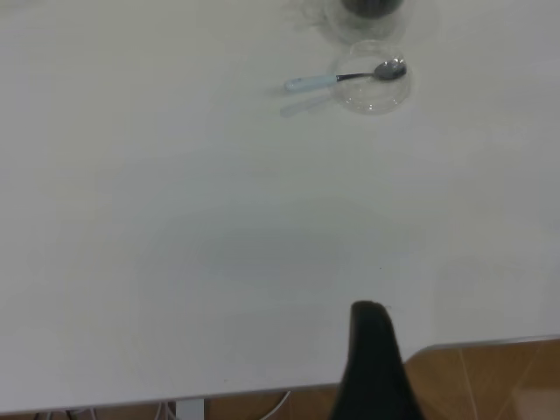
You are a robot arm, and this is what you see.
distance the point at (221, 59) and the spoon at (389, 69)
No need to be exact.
183 millimetres.
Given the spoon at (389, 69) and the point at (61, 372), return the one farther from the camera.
The spoon at (389, 69).
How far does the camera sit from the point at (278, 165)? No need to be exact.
533 millimetres.
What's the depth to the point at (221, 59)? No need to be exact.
591 millimetres.
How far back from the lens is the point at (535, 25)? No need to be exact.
605 millimetres.
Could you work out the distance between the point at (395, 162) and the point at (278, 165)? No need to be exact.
116 millimetres.
